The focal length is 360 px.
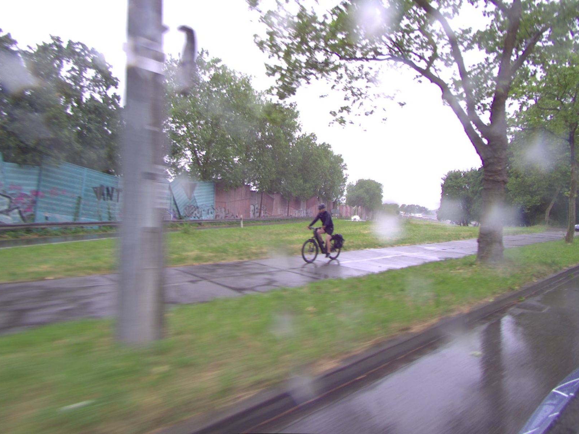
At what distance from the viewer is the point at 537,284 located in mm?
7715

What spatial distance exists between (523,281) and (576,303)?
47.7ft

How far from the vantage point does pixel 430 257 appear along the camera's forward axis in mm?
13166

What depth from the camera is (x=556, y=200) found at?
189 ft

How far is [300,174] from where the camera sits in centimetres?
7172

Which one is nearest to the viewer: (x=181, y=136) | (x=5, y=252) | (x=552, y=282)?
(x=552, y=282)

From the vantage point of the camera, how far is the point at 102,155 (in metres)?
30.7

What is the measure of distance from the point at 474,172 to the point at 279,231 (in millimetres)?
62206

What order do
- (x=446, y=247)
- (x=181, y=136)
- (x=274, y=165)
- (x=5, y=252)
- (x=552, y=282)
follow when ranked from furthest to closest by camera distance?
(x=274, y=165)
(x=181, y=136)
(x=446, y=247)
(x=5, y=252)
(x=552, y=282)

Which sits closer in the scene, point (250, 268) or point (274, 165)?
point (250, 268)

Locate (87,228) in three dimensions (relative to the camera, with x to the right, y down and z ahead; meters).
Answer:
(-13.78, 0.71, 23.89)

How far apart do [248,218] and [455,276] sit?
1554 inches

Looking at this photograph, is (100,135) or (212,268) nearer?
(212,268)

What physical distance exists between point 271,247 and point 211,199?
27.6 m

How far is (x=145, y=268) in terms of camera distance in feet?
29.6

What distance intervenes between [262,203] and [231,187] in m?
9.58

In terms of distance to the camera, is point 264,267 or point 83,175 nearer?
point 264,267

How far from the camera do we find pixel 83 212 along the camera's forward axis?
24883 millimetres

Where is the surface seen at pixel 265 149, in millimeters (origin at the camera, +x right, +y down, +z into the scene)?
(-3242, -8814, 48641)

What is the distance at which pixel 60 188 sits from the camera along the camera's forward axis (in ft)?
76.2

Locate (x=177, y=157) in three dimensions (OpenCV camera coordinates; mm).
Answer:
(-11036, -5659, 34711)

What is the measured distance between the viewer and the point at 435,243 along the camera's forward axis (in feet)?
61.9

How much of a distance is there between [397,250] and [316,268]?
20.9 feet
